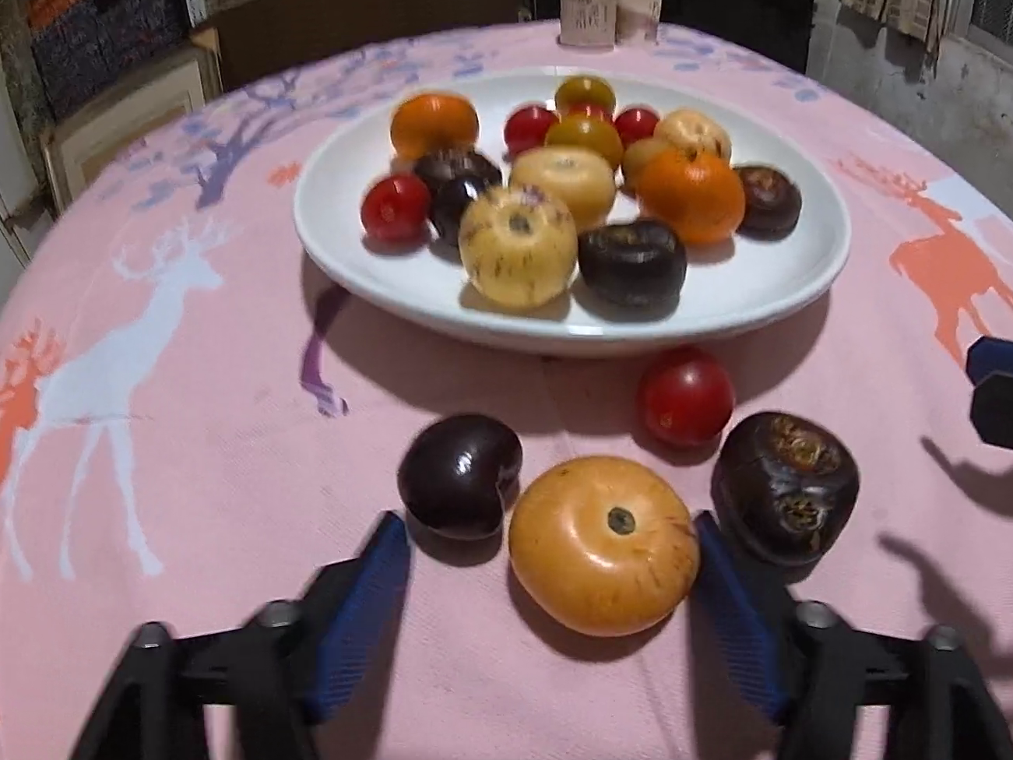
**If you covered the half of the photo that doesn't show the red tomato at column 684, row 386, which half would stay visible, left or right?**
Right

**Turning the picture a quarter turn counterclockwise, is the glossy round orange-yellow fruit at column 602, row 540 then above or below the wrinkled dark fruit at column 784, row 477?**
Below

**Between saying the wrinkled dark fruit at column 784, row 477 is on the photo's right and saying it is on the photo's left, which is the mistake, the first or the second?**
The second

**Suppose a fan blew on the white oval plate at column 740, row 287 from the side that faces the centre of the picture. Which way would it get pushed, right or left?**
Right

